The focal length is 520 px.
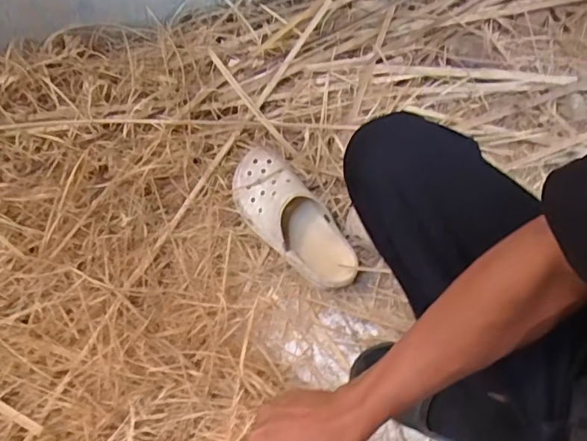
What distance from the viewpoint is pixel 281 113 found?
3.082 feet

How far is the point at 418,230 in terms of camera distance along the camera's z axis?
0.47 m

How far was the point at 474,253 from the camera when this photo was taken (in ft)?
1.52

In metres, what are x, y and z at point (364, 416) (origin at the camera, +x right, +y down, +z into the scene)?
(0.061, 0.167, 0.444)

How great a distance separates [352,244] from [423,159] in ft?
1.13

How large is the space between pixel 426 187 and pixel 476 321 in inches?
5.53

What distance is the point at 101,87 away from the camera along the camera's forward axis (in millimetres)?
924

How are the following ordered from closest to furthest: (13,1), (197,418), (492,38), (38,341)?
(197,418), (38,341), (13,1), (492,38)

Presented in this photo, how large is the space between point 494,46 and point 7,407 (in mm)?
1041

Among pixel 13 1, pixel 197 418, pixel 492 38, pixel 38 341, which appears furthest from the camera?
pixel 492 38

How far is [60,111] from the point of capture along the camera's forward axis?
900 millimetres

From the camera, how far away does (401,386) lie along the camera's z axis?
0.43m

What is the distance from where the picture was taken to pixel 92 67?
945mm

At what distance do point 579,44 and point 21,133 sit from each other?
1040 mm

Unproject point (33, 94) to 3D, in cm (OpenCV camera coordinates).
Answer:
(-45.4, -22.0, 91.4)

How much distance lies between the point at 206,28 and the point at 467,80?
513mm

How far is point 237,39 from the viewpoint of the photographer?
1.02 m

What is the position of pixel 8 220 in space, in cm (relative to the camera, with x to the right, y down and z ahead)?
(-45.1, 0.1, 82.6)

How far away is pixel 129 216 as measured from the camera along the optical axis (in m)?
0.85

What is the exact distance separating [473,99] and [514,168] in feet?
0.53

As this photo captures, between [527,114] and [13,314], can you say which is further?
[527,114]

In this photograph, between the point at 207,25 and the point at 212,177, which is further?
the point at 207,25

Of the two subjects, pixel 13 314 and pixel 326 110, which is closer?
pixel 13 314
